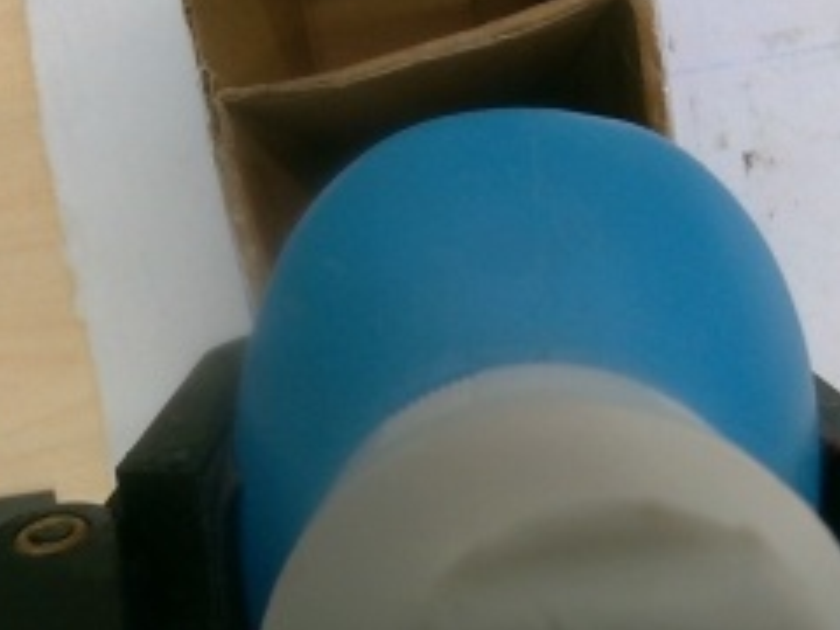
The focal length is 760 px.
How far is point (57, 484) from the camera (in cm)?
38.8
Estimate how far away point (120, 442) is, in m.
0.368
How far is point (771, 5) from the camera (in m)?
0.312
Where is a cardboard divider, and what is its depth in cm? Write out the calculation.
Location: (428, 64)
Edge pixels: (209, 107), (653, 11)
Size in the image = sqrt((653 - 209)^2 + (107 - 11)^2) = 454 px
True size ≈ 9.9 cm
Depth = focal length * true size / size in the image = 760 * 9.9 / 454 = 16.6 cm
